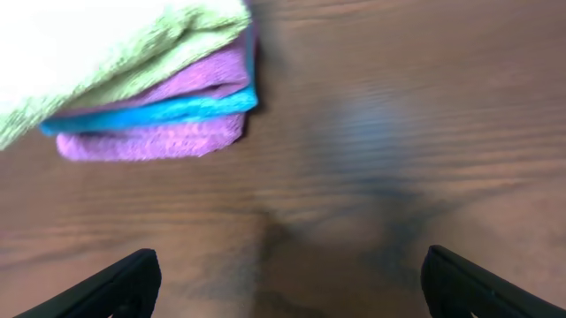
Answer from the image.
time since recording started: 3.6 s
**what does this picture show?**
a gripper's view of a pile of folded, colorful cloths on a brown wood-look surface.

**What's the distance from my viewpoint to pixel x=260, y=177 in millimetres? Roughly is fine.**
That's 203mm.

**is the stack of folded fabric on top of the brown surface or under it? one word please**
on

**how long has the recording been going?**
it's been going for 3.6 seconds.

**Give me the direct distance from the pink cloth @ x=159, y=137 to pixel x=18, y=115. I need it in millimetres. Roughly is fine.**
The distance is about 87mm.

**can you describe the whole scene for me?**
a small stack of folded cloths in purple, blue and pale green sits at the top left of a dark brown wood-look surface. the rest of the surface is mostly empty, with some soft shadows and reflections. two dark gripper tips poke in from the bottom corners.

